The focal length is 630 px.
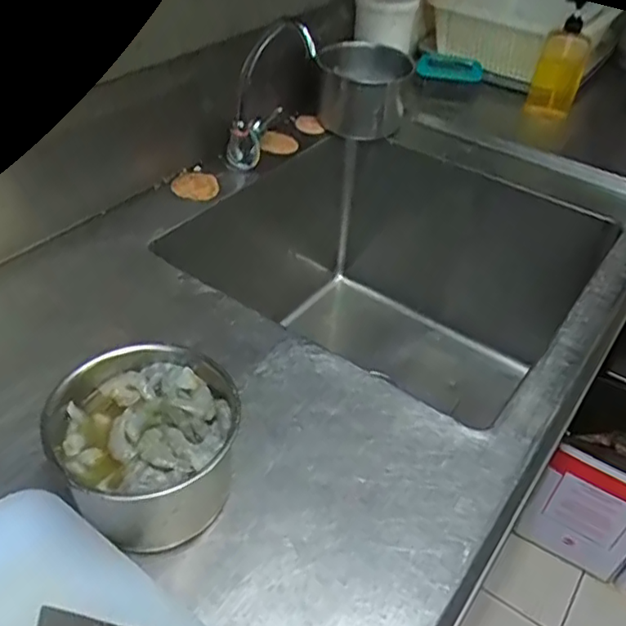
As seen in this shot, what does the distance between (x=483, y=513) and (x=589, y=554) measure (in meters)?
0.957

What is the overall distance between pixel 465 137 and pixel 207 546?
2.958ft

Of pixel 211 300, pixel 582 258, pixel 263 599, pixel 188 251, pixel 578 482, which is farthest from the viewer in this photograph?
pixel 188 251

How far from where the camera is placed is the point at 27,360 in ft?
2.313

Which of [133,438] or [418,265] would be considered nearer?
[133,438]

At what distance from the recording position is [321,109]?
3.759 feet

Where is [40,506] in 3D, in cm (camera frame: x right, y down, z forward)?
(-22.5, 15.9, 51.7)

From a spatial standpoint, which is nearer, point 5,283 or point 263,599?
point 263,599

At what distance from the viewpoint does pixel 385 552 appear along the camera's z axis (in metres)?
0.546

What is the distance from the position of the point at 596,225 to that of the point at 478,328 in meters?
0.560

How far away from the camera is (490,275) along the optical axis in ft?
4.429

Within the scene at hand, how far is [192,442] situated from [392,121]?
841 millimetres

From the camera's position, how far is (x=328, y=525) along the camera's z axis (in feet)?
1.843

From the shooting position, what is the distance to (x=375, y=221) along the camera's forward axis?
4.652ft

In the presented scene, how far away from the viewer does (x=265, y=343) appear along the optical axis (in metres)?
0.731

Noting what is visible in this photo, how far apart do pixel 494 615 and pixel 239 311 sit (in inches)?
38.41

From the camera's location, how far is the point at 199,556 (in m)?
0.534

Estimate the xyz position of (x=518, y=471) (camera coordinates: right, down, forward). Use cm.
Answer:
(20.2, 15.6, 61.6)

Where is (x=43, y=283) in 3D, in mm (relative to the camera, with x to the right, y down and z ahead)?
(-336, -36, 783)

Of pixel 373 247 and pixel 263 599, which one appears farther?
pixel 373 247

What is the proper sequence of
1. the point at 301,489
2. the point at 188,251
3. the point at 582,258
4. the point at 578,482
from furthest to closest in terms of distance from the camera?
1. the point at 188,251
2. the point at 578,482
3. the point at 582,258
4. the point at 301,489

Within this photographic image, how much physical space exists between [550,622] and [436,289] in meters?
0.750

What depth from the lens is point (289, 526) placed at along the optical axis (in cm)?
56.5
